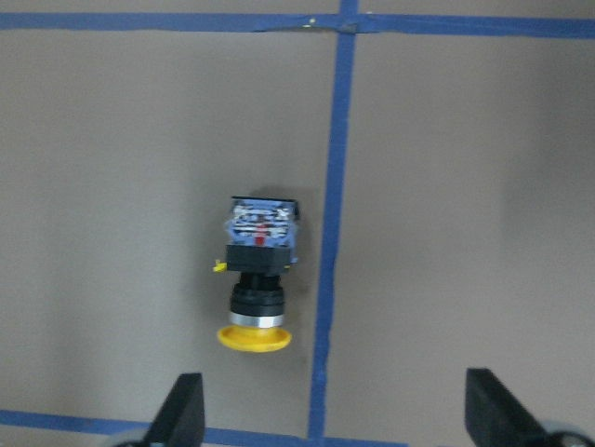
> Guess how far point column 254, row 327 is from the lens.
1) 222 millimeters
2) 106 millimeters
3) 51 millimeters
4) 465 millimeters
1) 222 millimeters
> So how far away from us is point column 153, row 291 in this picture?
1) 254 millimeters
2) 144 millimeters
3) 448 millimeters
1) 254 millimeters
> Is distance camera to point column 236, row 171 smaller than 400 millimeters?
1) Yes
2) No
1) Yes
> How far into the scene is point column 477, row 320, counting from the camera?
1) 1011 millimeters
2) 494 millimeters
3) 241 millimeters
3) 241 millimeters
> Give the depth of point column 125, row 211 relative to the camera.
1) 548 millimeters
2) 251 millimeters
2) 251 millimeters
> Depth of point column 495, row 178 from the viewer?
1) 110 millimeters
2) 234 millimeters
2) 234 millimeters
